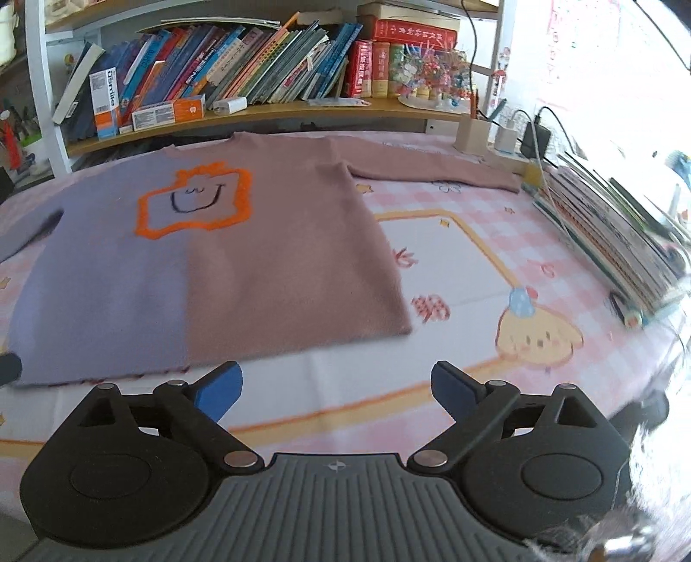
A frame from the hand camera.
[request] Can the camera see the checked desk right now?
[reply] Yes
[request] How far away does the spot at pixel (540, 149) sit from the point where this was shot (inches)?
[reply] 18.1 in or so.
